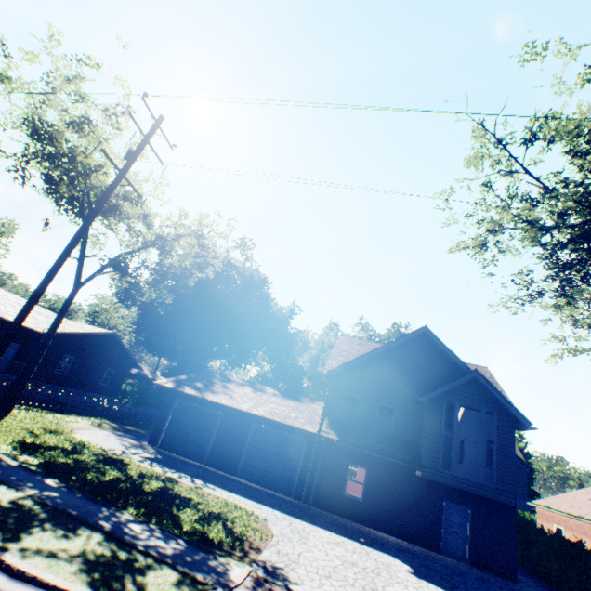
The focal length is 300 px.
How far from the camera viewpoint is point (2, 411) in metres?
15.0

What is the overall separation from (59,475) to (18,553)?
4.86m

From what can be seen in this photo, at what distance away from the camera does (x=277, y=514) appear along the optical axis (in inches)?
486

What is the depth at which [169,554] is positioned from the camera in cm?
658

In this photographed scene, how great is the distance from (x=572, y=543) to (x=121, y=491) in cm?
1990

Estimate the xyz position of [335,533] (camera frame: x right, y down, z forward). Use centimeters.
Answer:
(167, 986, 1221)

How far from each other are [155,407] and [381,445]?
3348 cm

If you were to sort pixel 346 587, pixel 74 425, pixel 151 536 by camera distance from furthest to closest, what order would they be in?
1. pixel 74 425
2. pixel 346 587
3. pixel 151 536

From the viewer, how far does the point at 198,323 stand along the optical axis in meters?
46.6

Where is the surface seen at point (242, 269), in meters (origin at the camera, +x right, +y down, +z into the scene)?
(-9.51, -4.45, 52.99)

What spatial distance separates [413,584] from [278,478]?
8656 millimetres

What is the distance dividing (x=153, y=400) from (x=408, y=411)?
34677mm

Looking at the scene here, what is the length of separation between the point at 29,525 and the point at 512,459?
18.4 metres

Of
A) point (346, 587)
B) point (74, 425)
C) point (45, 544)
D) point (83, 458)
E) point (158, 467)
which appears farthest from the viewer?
point (74, 425)

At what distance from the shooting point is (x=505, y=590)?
464 inches

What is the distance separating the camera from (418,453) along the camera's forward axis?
612 inches

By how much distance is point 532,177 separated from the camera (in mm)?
12163

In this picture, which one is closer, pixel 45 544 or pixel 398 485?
pixel 45 544

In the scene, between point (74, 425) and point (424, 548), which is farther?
point (74, 425)

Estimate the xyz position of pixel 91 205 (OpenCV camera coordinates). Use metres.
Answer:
(-13.38, -5.85, 19.55)

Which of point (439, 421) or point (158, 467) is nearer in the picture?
point (158, 467)

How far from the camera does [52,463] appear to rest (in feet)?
32.7

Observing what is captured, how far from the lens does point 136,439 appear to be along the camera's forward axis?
61.6 feet
